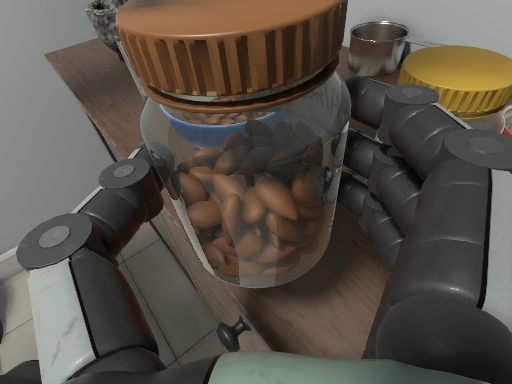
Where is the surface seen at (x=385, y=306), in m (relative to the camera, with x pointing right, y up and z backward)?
(0.032, -0.028, -0.071)

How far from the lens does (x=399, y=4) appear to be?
1.367ft

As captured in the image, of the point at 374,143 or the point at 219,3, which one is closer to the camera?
the point at 219,3

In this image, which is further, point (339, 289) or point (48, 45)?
point (48, 45)

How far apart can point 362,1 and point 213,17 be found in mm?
493

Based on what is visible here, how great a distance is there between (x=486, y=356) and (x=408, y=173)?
0.073m

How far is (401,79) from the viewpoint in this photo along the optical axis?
0.201 meters

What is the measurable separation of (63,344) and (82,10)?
0.972 meters

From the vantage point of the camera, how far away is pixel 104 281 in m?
0.076

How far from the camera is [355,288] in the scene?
0.214m

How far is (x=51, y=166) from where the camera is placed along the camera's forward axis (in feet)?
3.054

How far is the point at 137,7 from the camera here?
0.086 m

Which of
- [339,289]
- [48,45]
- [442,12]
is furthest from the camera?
[48,45]

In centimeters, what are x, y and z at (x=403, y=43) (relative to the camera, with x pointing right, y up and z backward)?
(20.1, 20.3, -40.0)

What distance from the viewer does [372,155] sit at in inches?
4.48

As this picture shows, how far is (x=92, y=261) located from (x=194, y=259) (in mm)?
344

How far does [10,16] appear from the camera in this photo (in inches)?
27.44

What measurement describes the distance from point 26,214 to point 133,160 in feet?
3.616

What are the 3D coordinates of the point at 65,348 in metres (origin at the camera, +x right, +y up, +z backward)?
(-0.040, -0.033, -0.061)

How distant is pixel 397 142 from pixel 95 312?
0.312 ft

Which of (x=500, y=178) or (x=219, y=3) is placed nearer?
(x=500, y=178)

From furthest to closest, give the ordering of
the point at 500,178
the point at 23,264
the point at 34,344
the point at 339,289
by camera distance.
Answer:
1. the point at 34,344
2. the point at 339,289
3. the point at 23,264
4. the point at 500,178

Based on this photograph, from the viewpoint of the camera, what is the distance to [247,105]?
0.078m
